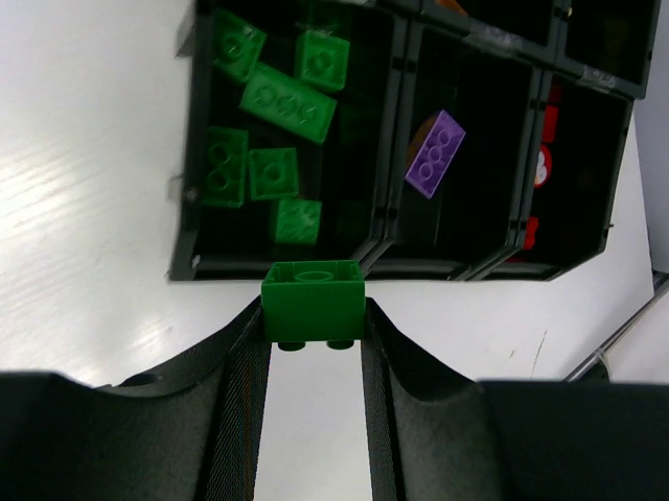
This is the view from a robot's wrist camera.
nearest pick (the point at (630, 189), the point at (53, 259))	point at (53, 259)
real distance the point at (49, 318) to the point at (207, 357) (cm)	22.4
the point at (141, 180) ↔ the point at (630, 189) distance (cm)	55.2
more distant of the point at (49, 318) / the point at (398, 314)	point at (398, 314)
the point at (341, 52) distance from viewpoint (cm)	27.6
